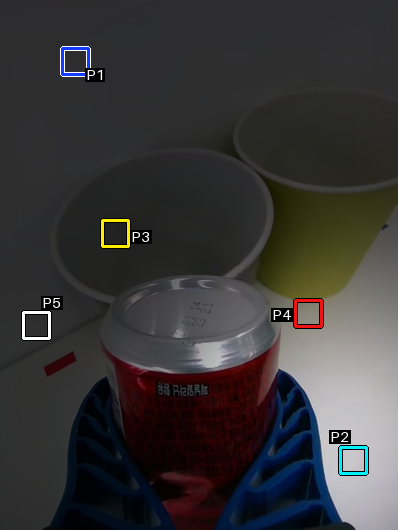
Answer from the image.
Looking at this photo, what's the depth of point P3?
39.5 cm
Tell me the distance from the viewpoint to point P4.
48.6 cm
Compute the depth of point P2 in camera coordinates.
35.9 cm
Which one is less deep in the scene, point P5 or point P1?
point P1
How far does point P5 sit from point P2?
43.6 cm
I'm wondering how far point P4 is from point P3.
30.1 cm
